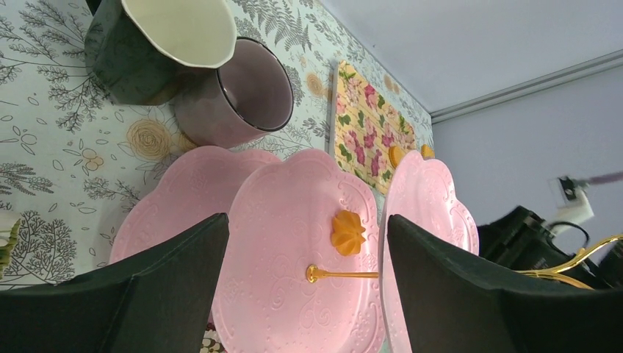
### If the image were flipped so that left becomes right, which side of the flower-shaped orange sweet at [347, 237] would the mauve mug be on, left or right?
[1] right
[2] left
1

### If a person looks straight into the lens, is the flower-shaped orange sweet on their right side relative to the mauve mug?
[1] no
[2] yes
1

